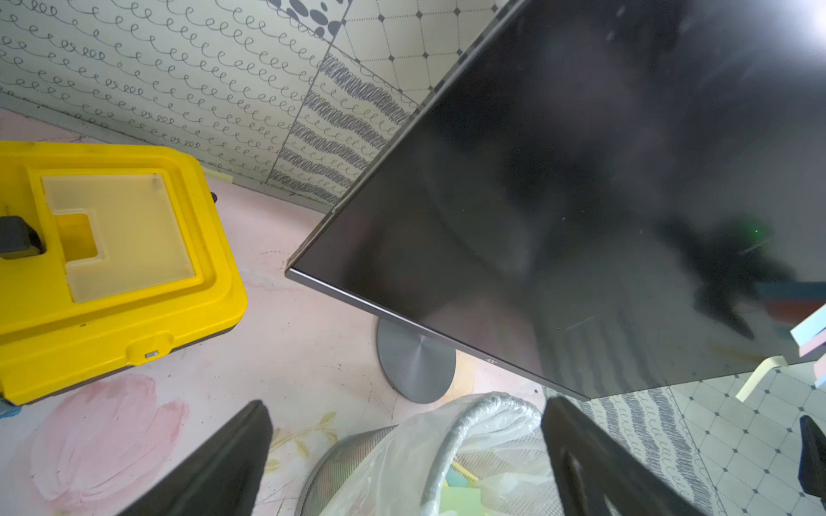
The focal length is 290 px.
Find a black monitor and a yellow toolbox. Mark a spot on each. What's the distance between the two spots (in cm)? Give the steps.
Black monitor: pixel (572, 226), depth ~ 21.4 cm
Yellow toolbox: pixel (121, 285), depth ~ 20.9 cm
Offset across the image ~ 33.1 cm
Depth offset = 21.4 - 20.9 = 0.5 cm
Distance = sqrt(offset across the image**2 + depth offset**2) = sqrt(33.1**2 + 0.5**2) = 33.1 cm
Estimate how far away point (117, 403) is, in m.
0.302
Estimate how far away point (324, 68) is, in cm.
37.5
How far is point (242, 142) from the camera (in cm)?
45.4
